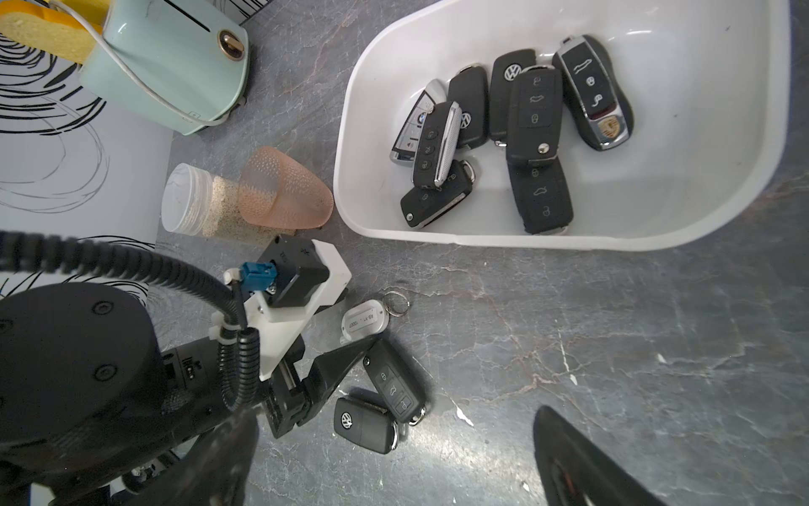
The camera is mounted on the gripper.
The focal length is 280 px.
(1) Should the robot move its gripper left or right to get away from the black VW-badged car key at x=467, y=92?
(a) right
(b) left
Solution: b
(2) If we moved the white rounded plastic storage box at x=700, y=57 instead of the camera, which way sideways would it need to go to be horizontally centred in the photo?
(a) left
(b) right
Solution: a
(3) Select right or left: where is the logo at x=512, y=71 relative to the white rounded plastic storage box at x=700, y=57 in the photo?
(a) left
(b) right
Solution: a
